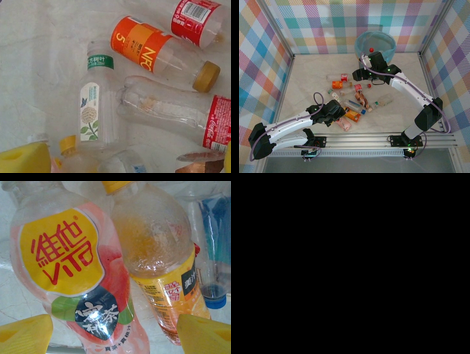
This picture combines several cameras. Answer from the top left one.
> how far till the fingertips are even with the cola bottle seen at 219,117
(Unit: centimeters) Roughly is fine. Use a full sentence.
Projected onto the approach axis, the distance from the fingertips to the cola bottle seen at 219,117 comes to 15 centimeters.
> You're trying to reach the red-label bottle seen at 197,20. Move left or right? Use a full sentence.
Aligning the TCP with the red-label bottle seen at 197,20 requires a shift to the right.
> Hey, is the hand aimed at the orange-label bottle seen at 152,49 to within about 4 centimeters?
No
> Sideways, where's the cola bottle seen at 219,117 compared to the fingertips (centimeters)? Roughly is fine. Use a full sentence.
The horizontal offset in the image from the tool tip to the cola bottle seen at 219,117 is 9 centimeters to the right.
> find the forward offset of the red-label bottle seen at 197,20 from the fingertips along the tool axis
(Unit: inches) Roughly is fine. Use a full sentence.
To be level with the red-label bottle seen at 197,20, the gripper must still advance 9 inches.
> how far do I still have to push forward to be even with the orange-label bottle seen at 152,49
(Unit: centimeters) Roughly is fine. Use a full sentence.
The fingertips would draw even with the orange-label bottle seen at 152,49 after a forward move of 23 centimeters.
